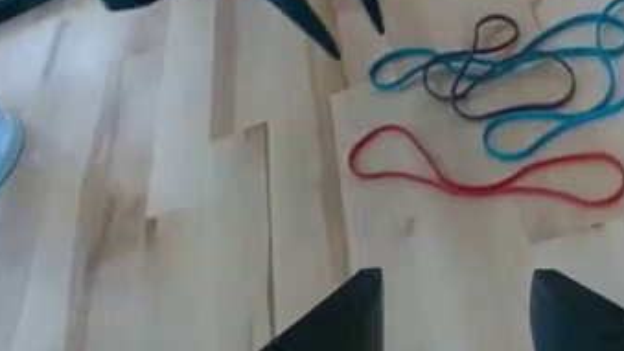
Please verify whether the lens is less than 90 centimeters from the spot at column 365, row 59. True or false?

true

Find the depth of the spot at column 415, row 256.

28.4 centimeters from the camera.

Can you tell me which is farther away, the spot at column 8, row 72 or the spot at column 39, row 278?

I'd go with the spot at column 8, row 72.

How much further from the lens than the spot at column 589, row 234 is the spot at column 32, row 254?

by 17.3 centimeters

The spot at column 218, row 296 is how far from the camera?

About 32.8 centimeters from the camera.

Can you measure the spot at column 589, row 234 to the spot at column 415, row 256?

Somewhere around 8.2 centimeters.

